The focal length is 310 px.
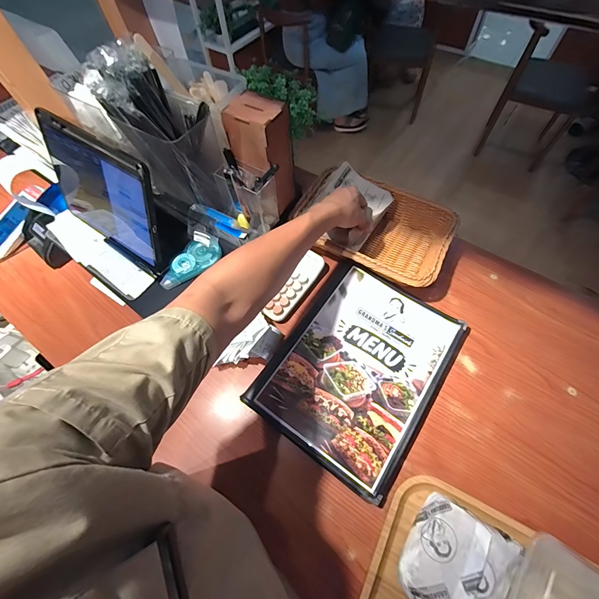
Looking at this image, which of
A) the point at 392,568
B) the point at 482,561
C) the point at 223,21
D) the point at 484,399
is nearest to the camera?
the point at 482,561

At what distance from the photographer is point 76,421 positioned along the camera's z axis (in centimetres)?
17.7

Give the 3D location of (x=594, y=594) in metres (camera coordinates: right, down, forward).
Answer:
(0.321, 0.321, 0.332)

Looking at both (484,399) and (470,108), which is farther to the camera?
(470,108)

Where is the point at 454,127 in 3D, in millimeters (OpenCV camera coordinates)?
(1092, -1212, 2151)

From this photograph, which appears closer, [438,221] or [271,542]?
[271,542]

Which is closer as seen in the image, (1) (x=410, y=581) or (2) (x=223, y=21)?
(1) (x=410, y=581)

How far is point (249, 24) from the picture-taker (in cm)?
191.3

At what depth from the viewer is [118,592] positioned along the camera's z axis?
0.153 meters

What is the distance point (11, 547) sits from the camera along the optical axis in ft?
0.419

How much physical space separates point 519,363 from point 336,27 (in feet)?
6.713

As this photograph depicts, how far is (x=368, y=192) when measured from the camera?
1.974ft

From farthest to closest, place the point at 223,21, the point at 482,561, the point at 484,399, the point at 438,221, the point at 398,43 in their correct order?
the point at 398,43, the point at 223,21, the point at 438,221, the point at 484,399, the point at 482,561

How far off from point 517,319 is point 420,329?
17.6 centimetres

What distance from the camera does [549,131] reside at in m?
2.018

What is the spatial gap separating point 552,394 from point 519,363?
0.061 meters

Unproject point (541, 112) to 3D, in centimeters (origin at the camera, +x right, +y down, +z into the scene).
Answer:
(163.6, -126.6, 206.3)

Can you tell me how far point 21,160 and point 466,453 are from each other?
92.5 centimetres

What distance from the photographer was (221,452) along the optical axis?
465 mm

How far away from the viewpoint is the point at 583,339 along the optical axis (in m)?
0.506

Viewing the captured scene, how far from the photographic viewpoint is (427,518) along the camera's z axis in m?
0.382

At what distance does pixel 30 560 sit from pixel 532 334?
64.6 centimetres

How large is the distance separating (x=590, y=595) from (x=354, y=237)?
538mm
